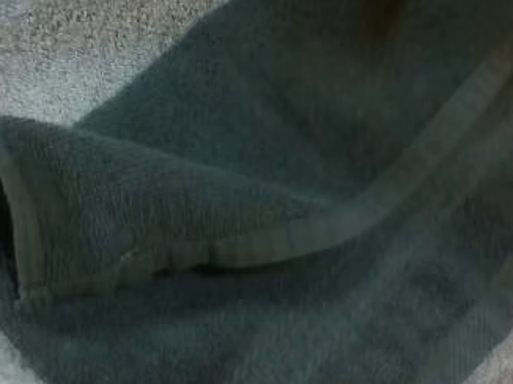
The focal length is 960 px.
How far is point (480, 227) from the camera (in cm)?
40.1
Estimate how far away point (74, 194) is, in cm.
34.6
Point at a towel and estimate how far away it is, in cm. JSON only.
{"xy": [258, 263], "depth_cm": 36.5}
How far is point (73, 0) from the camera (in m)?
0.39
